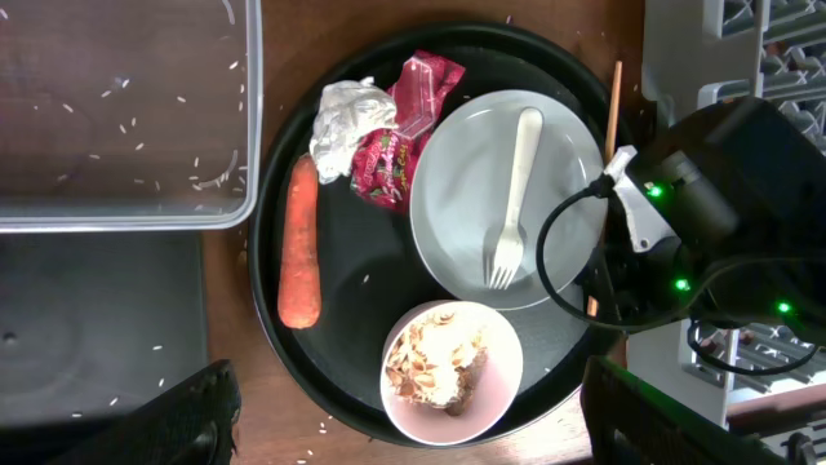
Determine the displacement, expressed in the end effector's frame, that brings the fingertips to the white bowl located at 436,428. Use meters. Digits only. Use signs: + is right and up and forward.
[+0.020, -0.223, +0.168]
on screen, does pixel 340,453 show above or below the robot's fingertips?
below
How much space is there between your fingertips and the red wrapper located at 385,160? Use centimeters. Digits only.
25.9
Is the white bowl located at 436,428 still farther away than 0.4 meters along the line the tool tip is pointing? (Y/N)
N
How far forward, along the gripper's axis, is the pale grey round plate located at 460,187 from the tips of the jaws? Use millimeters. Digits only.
272
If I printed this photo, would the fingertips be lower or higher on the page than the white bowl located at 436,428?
higher
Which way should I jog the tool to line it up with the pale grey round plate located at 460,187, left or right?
right
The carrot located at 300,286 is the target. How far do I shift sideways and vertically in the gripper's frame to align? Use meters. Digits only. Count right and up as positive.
[-0.085, -0.102]
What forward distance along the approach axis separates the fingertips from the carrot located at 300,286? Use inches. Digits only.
7.7
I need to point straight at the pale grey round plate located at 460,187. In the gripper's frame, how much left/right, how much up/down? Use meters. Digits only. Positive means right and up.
[+0.041, -0.052]
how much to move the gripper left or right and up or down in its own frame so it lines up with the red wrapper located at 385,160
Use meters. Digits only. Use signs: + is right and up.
[-0.022, -0.023]
